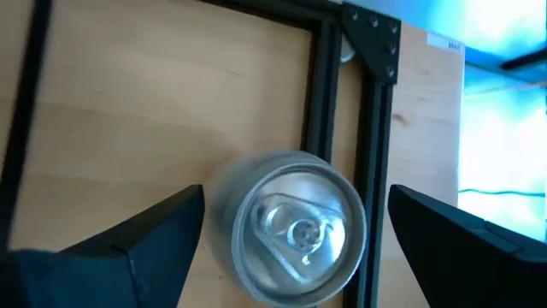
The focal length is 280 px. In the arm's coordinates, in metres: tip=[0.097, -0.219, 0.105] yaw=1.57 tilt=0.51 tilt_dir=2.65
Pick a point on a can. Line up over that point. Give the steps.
Can: pixel (287, 226)
Going straight down, the gripper lands at: (298, 201)
Gap right in the image ≈ -0.004 m
Gap up in the image ≈ -0.009 m
Image right, in the arm's axes = (cos(yaw), sin(yaw)) = (cos(1.57), sin(1.57)) = (0.001, 1.000)
Image up, in the arm's axes = (-sin(yaw), cos(yaw)) = (-1.000, 0.001)
Move = gap right × image right + gap up × image up = -0.004 × (0.001, 1.000) + (-0.009) × (-1.000, 0.001) = (0.009, -0.004) m
Goal = tip + move = (0.097, -0.219) + (0.009, -0.004) = (0.106, -0.223) m
Distance to move = √(0.009² + (-0.004)²) = 0.010 m
Lined up already (within 0.02 m)? 0.010 < 0.02, so yes
